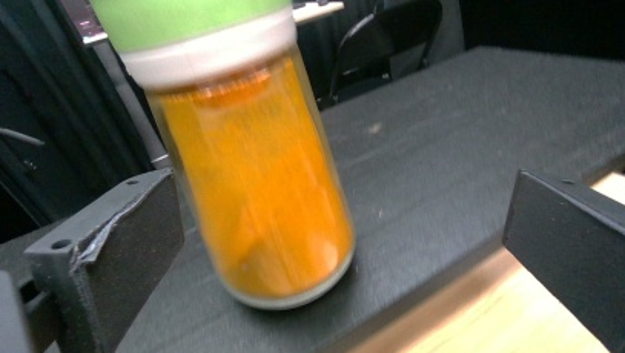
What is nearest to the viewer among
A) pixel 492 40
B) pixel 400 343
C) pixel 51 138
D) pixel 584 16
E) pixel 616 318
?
pixel 616 318

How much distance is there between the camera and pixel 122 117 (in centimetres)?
179.6

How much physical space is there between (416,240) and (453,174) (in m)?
0.063

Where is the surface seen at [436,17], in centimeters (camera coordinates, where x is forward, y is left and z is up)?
(140.1, -52.6, 67.2)

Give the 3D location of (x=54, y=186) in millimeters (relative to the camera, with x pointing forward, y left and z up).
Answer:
(1554, 1205, -47)

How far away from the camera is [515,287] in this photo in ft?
0.977

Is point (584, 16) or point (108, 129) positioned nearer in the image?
point (584, 16)

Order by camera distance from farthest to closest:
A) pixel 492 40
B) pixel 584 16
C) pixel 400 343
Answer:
1. pixel 492 40
2. pixel 584 16
3. pixel 400 343

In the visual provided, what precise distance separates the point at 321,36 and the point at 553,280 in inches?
84.01

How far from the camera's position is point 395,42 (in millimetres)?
1463

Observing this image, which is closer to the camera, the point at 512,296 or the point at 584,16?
the point at 512,296

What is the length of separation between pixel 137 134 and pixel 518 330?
6.629ft

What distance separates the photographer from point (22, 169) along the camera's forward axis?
4.551ft

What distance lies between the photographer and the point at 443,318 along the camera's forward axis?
0.290 m

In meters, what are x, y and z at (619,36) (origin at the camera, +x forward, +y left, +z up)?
(0.968, -0.901, 0.412)

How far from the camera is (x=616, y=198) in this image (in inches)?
13.98

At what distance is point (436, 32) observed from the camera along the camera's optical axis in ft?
4.755

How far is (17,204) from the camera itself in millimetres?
1317

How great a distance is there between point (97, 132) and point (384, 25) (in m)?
1.513

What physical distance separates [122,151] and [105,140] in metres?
0.101

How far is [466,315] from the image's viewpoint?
28.8cm

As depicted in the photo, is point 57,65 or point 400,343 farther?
point 57,65

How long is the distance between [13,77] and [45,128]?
24.5cm
